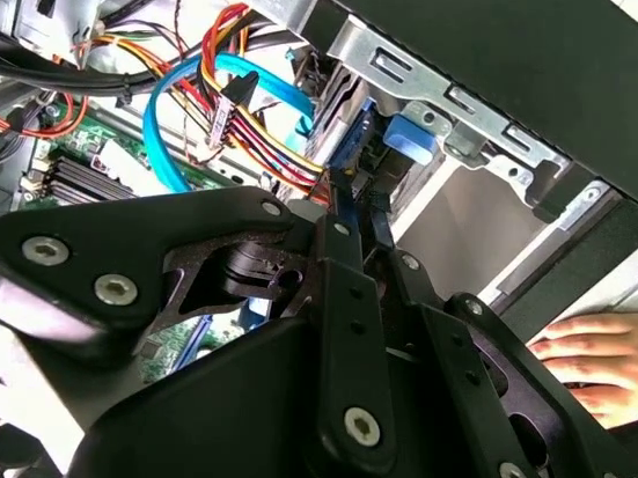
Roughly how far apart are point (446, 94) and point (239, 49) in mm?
126

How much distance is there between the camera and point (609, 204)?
5.80 inches

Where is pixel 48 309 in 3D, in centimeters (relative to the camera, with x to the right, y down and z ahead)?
(-3.8, 1.0, 6.4)

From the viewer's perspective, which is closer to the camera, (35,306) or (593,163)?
(35,306)

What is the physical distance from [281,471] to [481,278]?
15.1 centimetres

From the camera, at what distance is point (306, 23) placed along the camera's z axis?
0.125m

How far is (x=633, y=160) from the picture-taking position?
0.448 feet

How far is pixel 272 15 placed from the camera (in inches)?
4.88

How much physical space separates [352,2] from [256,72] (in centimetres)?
7.5

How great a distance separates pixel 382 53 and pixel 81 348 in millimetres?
105

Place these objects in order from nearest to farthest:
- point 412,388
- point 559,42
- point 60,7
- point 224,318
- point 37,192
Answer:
1. point 412,388
2. point 559,42
3. point 60,7
4. point 37,192
5. point 224,318

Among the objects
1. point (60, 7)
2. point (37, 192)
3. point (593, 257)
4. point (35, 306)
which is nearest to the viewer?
point (35, 306)

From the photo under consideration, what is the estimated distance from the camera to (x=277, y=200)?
4.64 inches

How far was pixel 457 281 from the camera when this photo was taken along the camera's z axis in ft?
0.749

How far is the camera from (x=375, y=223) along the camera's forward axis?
0.457 ft

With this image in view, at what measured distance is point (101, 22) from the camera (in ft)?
0.830

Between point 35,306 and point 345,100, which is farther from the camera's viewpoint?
point 345,100

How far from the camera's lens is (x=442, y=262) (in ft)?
0.843

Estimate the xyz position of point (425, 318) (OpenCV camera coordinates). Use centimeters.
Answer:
(2.3, 1.7, 9.9)

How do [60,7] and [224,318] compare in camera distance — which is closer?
[60,7]

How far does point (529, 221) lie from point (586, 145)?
0.149ft

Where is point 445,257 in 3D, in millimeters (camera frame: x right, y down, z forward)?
(71, 10, 256)

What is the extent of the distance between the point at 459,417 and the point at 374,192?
3.70 inches
